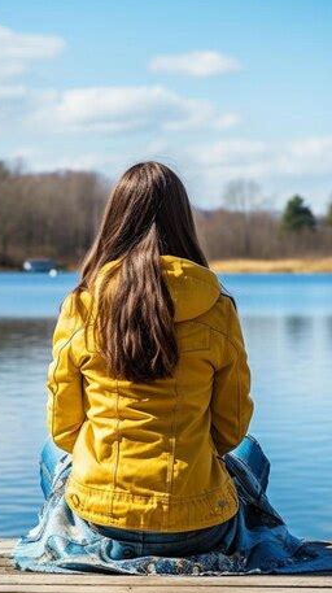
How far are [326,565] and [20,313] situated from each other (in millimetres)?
33484

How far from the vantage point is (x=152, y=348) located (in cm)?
390

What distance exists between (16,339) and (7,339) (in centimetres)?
19

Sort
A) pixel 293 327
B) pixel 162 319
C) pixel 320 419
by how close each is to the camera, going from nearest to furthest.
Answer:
pixel 162 319 → pixel 320 419 → pixel 293 327

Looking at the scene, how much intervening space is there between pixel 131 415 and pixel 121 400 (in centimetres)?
6

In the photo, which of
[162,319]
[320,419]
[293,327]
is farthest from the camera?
[293,327]

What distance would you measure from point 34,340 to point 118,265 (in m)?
22.2

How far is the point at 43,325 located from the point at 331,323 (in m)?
6.66

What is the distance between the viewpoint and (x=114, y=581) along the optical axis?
3843 mm

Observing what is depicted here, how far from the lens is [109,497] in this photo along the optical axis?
3921mm

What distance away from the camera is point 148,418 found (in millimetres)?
3919

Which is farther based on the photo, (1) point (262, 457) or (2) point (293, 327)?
(2) point (293, 327)

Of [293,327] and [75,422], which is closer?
[75,422]

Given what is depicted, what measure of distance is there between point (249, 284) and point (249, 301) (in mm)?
26532

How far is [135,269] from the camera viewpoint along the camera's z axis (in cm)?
397

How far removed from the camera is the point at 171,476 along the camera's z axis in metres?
3.89

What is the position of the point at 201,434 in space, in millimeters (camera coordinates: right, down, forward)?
(103, 397, 3977)

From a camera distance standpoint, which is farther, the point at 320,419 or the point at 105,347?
the point at 320,419

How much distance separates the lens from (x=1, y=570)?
4115mm

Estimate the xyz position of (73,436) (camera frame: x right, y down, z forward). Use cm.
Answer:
(-28, 42, 416)

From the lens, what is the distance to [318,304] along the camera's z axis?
4411cm

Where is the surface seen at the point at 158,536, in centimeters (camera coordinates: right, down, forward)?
(-2, 69, 396)

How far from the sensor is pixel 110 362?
3.94 m
